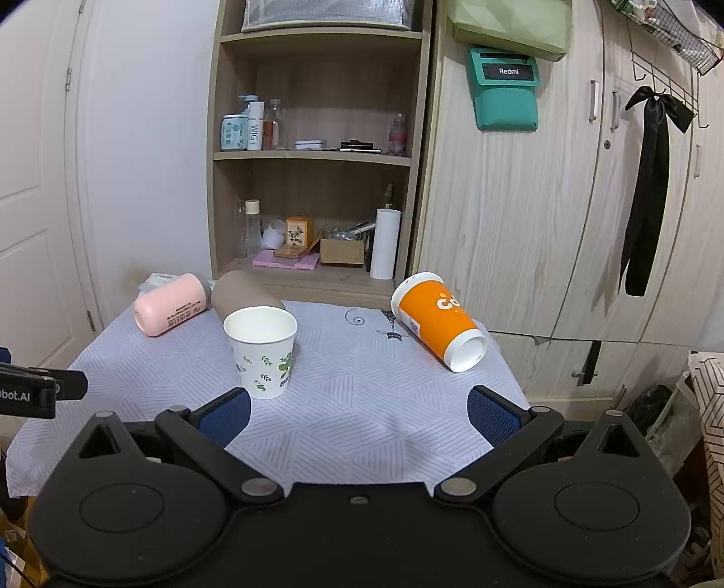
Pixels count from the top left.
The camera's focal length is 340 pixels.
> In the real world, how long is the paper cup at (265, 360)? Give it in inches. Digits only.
3.8
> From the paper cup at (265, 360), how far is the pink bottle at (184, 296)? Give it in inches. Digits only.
8.0
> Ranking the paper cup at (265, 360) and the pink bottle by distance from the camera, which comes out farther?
pink bottle
